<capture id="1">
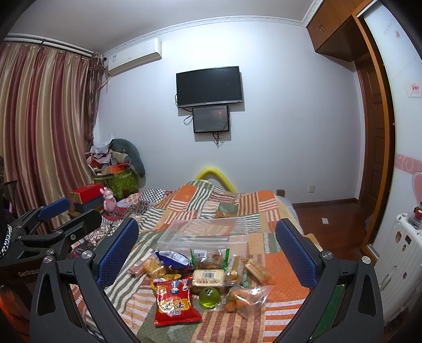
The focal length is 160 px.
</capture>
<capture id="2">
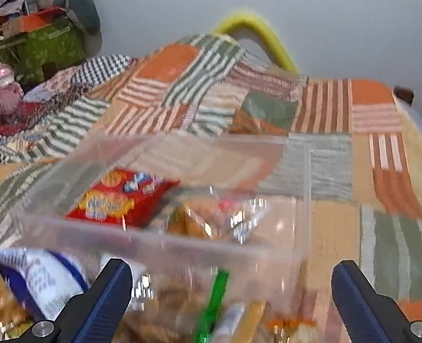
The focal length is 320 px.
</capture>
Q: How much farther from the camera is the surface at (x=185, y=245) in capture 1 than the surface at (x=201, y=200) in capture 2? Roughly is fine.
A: 0.12 m
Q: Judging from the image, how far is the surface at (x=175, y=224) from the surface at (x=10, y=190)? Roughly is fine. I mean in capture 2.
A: 0.32 m
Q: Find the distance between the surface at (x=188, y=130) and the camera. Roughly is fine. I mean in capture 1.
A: 1.83 m
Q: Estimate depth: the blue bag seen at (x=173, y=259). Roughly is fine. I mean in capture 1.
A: 0.36 m
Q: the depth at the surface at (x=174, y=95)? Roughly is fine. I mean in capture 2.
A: 0.70 m
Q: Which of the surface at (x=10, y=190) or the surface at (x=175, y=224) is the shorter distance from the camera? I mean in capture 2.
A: the surface at (x=175, y=224)
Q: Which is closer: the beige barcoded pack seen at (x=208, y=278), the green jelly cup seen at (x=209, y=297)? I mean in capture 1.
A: the green jelly cup
